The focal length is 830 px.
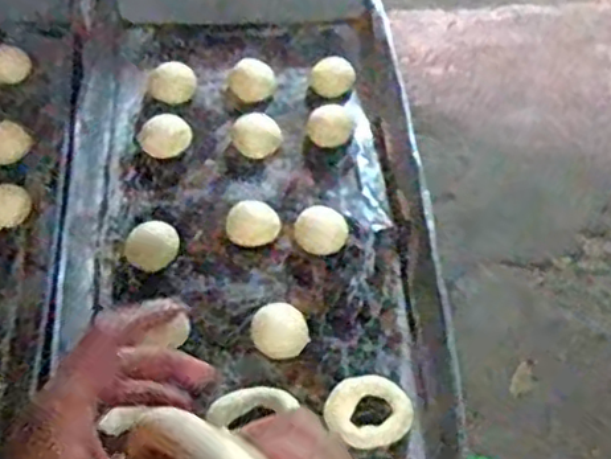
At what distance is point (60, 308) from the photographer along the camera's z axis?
0.91 metres

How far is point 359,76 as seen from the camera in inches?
45.02

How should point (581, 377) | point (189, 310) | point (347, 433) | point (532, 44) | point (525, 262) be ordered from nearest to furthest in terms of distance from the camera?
point (347, 433)
point (189, 310)
point (581, 377)
point (525, 262)
point (532, 44)

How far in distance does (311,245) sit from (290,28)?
0.39m

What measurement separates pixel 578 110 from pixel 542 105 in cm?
5.7

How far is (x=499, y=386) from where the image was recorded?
1010 mm

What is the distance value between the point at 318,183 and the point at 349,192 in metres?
0.04

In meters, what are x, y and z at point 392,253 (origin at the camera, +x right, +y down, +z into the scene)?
(0.101, 0.029, 0.954)

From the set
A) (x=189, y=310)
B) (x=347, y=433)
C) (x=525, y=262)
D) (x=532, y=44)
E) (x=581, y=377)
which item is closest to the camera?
(x=347, y=433)

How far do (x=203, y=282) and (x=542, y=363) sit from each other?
17.45 inches

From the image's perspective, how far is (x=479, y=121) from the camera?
1.30 meters

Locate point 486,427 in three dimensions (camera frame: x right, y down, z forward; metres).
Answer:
(0.219, 0.240, 0.976)

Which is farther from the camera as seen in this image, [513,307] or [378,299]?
[513,307]

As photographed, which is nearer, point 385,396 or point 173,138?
point 385,396

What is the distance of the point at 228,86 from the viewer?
1154 millimetres

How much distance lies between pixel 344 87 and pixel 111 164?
1.080ft

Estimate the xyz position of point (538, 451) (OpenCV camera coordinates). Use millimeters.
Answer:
(279, 265, 955)

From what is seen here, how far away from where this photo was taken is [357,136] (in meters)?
1.08

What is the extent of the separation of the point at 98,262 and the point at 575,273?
24.82 inches

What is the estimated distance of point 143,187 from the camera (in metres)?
1.04

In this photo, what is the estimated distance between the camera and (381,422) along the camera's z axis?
80.7 centimetres

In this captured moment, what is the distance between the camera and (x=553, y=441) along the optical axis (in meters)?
0.96
